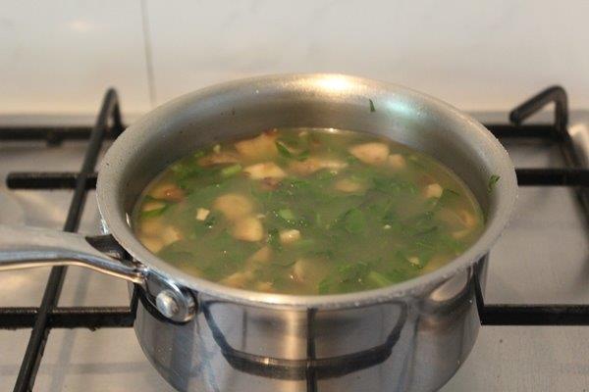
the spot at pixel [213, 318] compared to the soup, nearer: the spot at pixel [213, 318]
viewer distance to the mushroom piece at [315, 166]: 24.4 inches
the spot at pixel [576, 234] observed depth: 25.2 inches
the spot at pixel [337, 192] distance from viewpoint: 23.6 inches
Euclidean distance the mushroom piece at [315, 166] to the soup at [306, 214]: 1.7 inches
